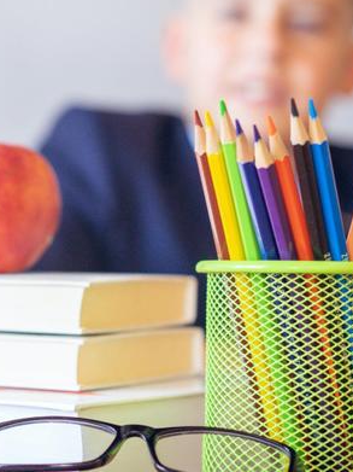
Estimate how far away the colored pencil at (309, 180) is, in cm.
40.9
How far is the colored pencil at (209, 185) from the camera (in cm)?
42.2
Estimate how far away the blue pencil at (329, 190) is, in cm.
40.7
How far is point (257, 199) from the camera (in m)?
0.407
